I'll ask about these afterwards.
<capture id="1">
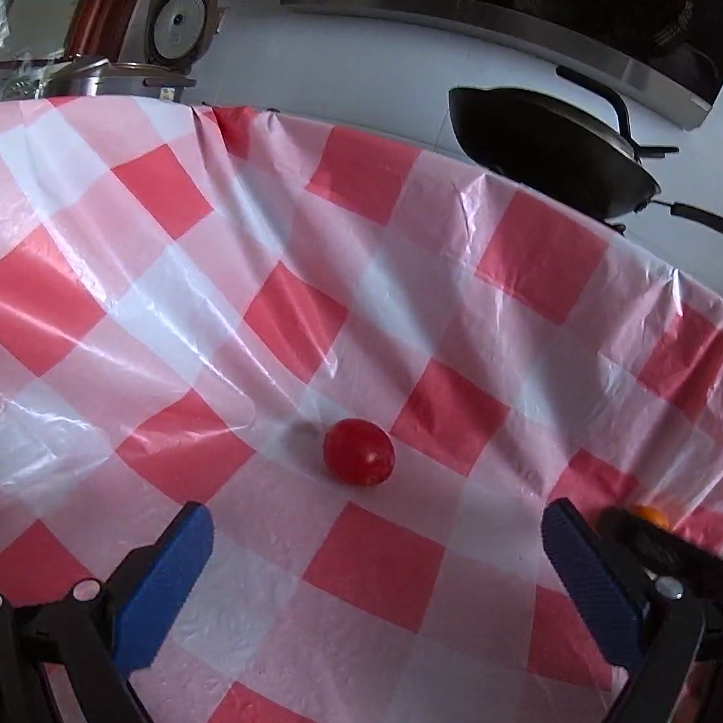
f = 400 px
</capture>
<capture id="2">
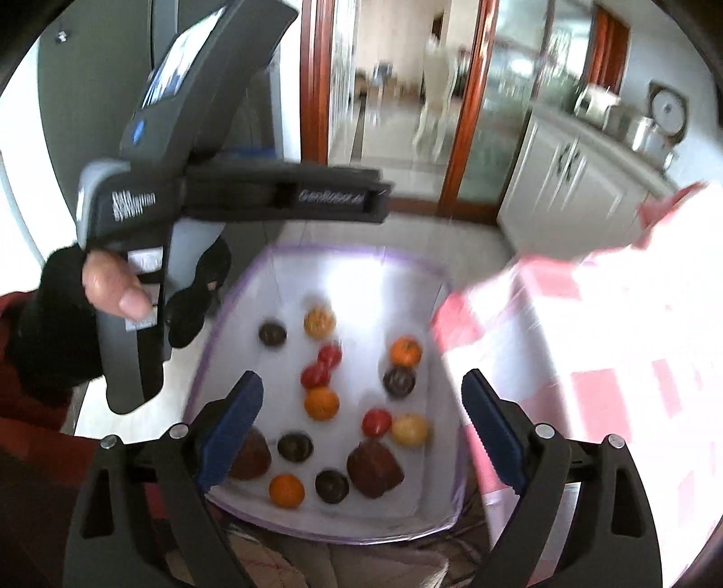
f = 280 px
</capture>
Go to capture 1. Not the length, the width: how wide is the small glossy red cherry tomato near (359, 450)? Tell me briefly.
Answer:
Approximately 3.8 cm.
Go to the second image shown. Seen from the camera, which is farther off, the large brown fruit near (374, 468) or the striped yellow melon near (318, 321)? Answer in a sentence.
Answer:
The farther one is the striped yellow melon.
